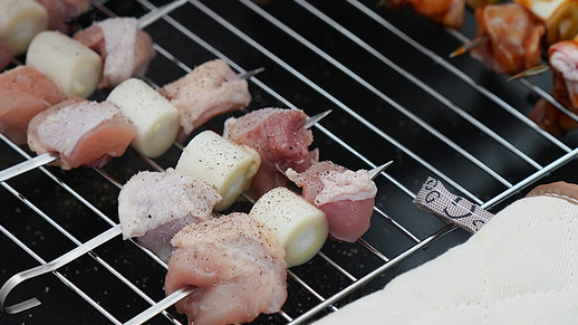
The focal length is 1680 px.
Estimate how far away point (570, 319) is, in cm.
61.1
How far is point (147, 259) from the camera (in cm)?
70.9
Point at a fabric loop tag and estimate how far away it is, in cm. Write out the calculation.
Location: (451, 207)
Endpoints: (417, 191), (487, 222)
Span in pixels = √((487 − 417)² + (222 − 191)²) = 77 px
True span ≈ 3.1 cm
Distance from the camera = focal length × true span ÷ span in pixels = 1680 × 3.1 ÷ 77 = 67.6 cm
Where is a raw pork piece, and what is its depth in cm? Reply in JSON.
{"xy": [227, 273], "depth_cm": 66.5}
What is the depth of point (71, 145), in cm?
71.8
